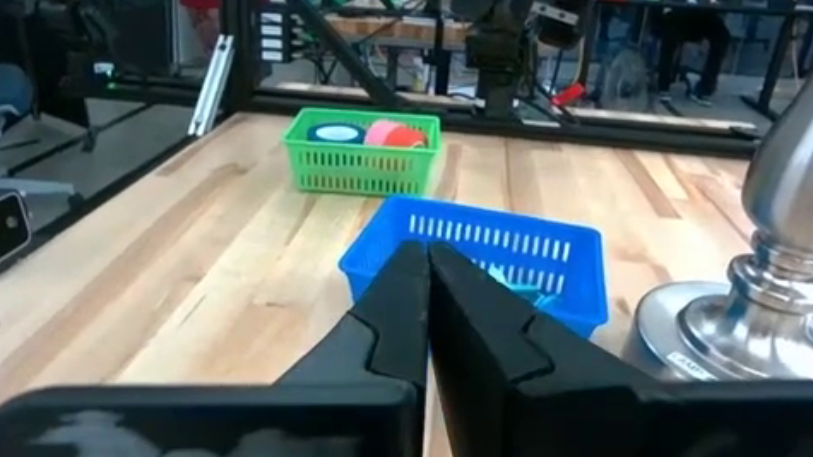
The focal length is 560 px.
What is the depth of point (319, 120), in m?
0.624
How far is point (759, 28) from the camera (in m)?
3.874
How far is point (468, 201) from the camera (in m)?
0.560
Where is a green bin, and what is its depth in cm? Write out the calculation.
Location: (363, 153)
Opposite edges: (285, 147), (436, 157)
Apparent size = √((436 - 285)² + (157 - 147)²) = 151 px
Real size ≈ 14.8 cm
Depth = focal length × real size / apparent size = 560 × 14.8 / 151 = 54.9 cm
